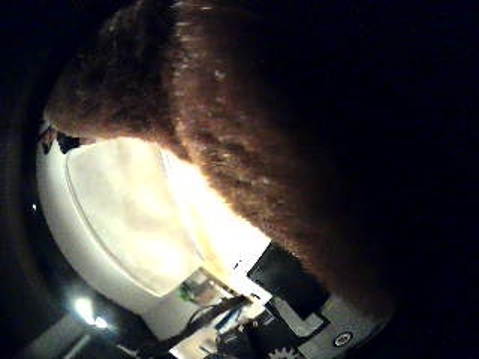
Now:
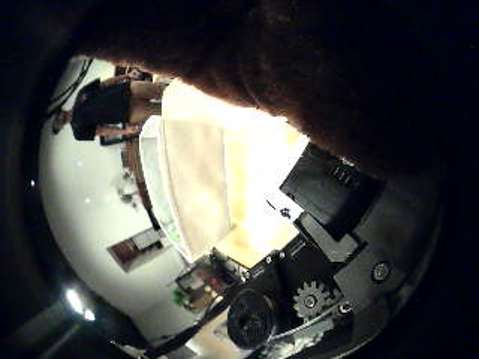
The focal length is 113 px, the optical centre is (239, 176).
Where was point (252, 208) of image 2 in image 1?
[217, 252]
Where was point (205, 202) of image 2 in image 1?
[151, 247]
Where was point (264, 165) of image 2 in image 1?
[215, 209]
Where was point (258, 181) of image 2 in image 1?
[214, 228]
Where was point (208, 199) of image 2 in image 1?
[155, 243]
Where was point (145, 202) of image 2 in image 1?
hidden
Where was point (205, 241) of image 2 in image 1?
[169, 279]
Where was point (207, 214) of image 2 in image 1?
[159, 258]
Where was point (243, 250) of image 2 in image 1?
[223, 278]
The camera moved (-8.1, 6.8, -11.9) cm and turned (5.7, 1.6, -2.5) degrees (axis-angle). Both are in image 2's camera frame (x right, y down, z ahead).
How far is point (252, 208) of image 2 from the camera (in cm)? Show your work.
Same point in image 1: (217, 252)
Lens distortion: too large to triangulate
Estimated depth ≈ 27.6 cm
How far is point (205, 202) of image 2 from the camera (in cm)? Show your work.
Same point in image 1: (151, 247)
Lens distortion: too large to triangulate
Estimated depth ≈ 23.9 cm
